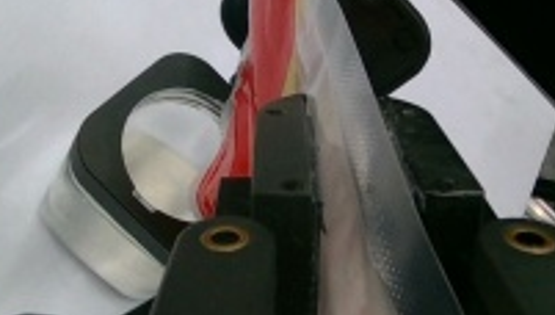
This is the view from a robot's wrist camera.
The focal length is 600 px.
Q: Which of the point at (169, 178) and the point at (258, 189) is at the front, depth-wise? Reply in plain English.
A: Should be the point at (258, 189).
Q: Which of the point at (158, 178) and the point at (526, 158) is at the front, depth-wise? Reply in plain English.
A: Should be the point at (158, 178).
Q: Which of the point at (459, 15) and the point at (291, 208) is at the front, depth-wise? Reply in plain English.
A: Should be the point at (291, 208).
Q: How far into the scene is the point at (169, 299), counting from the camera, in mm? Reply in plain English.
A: Somewhere near 65mm.
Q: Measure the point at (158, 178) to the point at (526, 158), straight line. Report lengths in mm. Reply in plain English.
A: About 301mm.
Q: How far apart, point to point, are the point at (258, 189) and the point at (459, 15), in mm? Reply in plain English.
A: Straight line: 457mm.
